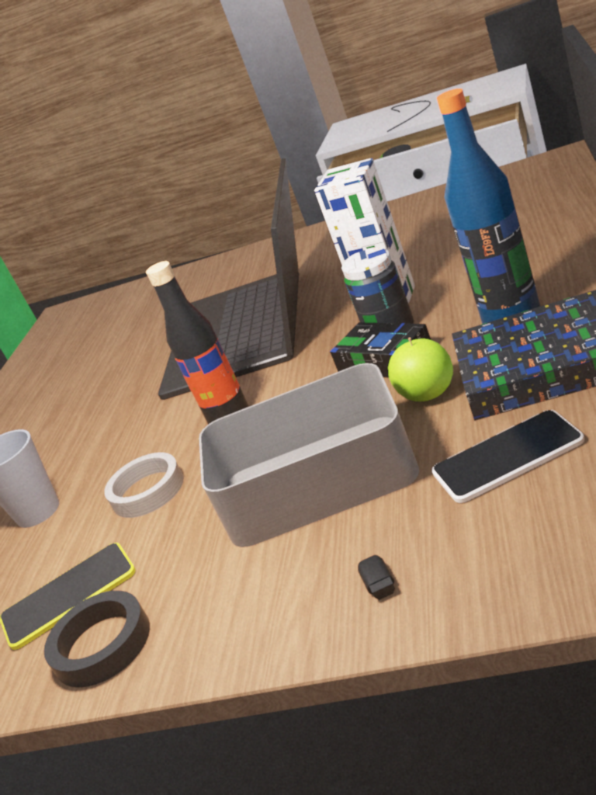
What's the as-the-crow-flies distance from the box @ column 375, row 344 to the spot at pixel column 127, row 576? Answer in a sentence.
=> The distance of the box @ column 375, row 344 from the spot at pixel column 127, row 576 is about 0.424 meters.
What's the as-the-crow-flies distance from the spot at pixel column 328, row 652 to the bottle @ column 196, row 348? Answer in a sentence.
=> The distance of the spot at pixel column 328, row 652 from the bottle @ column 196, row 348 is about 0.465 meters.
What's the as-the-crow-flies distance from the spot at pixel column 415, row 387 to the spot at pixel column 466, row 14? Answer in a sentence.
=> The distance of the spot at pixel column 415, row 387 from the spot at pixel column 466, row 14 is about 2.892 meters.
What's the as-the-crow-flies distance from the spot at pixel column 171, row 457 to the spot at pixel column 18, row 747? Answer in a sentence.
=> The distance of the spot at pixel column 171, row 457 from the spot at pixel column 18, row 747 is about 0.389 meters.
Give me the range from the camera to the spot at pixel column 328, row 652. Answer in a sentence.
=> The distance between the camera and the spot at pixel column 328, row 652 comes out to 0.810 meters.
